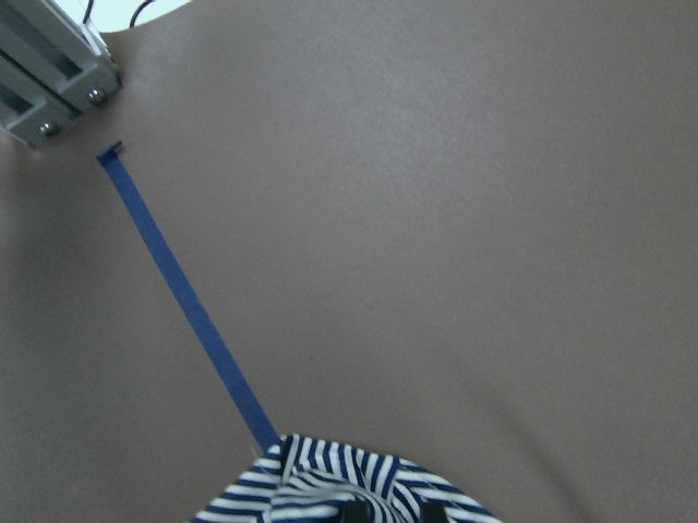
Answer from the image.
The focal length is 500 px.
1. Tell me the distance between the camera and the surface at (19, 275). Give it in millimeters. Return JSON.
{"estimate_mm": 273}
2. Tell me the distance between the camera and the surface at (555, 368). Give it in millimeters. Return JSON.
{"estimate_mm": 221}
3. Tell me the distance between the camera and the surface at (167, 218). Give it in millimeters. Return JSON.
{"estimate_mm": 268}
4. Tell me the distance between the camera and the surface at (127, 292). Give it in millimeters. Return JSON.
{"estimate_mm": 261}
